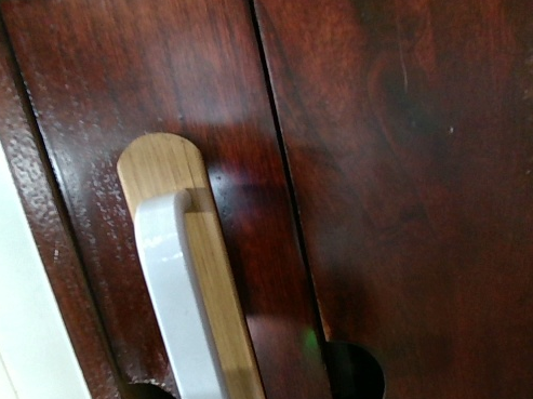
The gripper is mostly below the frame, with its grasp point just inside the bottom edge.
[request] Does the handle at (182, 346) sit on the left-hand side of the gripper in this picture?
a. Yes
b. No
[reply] a.
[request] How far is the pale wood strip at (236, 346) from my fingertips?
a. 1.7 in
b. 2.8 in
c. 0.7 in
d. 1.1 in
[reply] c.
